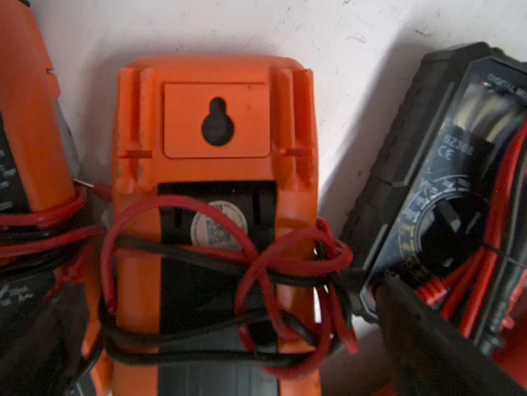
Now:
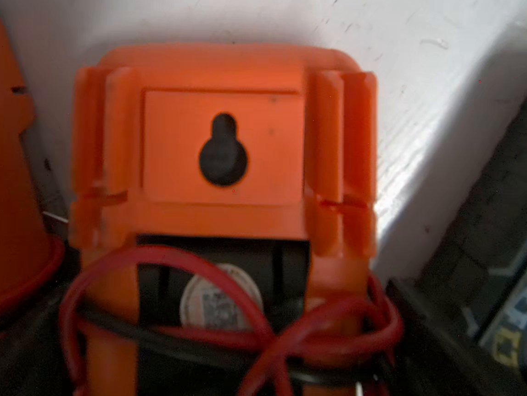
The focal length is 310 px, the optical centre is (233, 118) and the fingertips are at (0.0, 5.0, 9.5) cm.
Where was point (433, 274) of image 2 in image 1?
[363, 201]
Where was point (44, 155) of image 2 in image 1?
[66, 123]
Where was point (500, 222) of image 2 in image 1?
[400, 154]
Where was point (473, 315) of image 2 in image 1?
[385, 219]
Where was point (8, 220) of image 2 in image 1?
[50, 160]
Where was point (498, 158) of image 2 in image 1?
[399, 115]
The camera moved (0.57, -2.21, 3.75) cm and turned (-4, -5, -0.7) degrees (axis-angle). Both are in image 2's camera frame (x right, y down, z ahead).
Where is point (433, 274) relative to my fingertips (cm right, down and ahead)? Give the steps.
In image 1: (363, 201)
Lens distortion: small
With the camera's turn undone = (363, 201) rotated by (4, 5, 0.7) degrees = (393, 183)
Disparity in y = 183 - 274 = -91 px
Pixels from centre = 183 - 118 = 65 px
Depth = (focal length * move down - pixels from centre * move ahead) / disparity = (310 * (-2.21) - 65 * 3.75) / (-91) = (-685.1 - 243.75) / (-91) = -928.85 / (-91) = 10.2 cm
Right of the camera: about 6.6 cm
Down from the camera: about 4.8 cm
Offset = (right, down, depth) - fingertips = (6.6, 4.8, 10.2) - (0.0, 5.0, 9.5) = (6.6, -0.2, 0.7) cm
Between the fingers? no
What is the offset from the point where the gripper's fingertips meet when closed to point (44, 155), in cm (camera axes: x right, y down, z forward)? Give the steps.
In image 1: (66, 123)
Lens distortion: small
With the camera's turn undone = (66, 123) rotated by (4, 5, 0.7) degrees = (99, 100)
Disparity in x = 99 - 44 = 55 px
Pixels from centre = 99 - 233 = -134 px
Depth = (focal length * move right - pixels from centre * move ahead) / disparity = (310 * 0.57 - (-134) * 3.75) / 55 = (176.7 - (-502.5)) / 55 = 679.2 / 55 = 12.3 cm
Right of the camera = (x - centre x) * depth / focal length = (44 - 233) * 12.3 / 310 = -7.5 cm
Down from the camera = (y - centre y) * depth / focal length = (155 - 118) * 12.3 / 310 = 1.5 cm
Offset = (right, down, depth) - fingertips = (-7.5, 1.5, 12.3) - (0.0, 5.0, 9.5) = (-7.5, -3.5, 2.8) cm
Between the fingers? no
